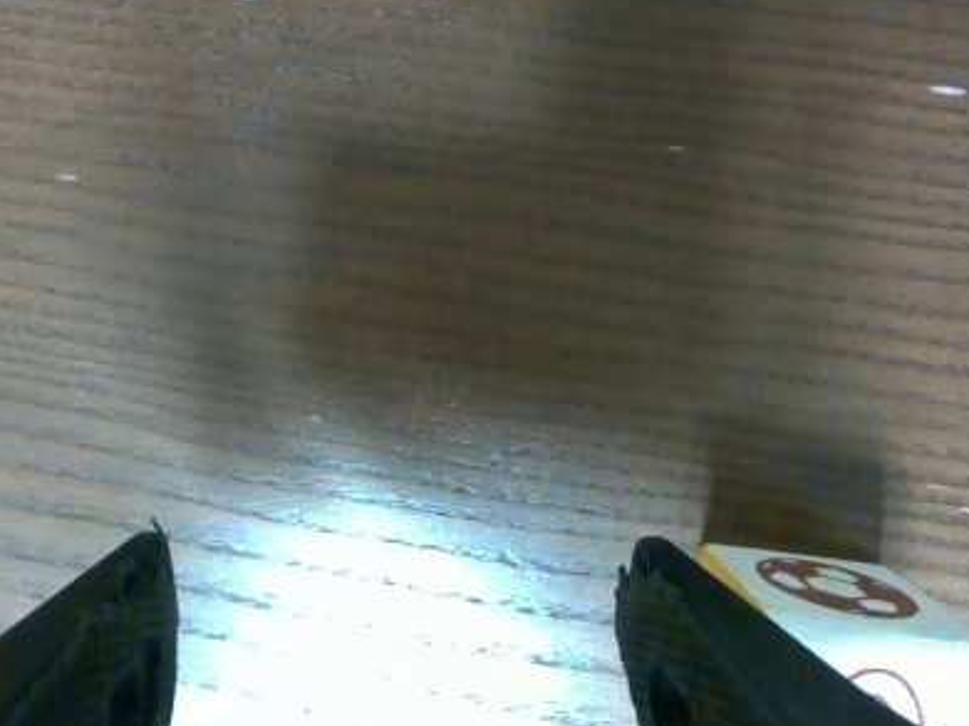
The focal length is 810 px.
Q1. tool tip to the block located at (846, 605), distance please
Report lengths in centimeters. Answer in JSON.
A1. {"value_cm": 6.7}

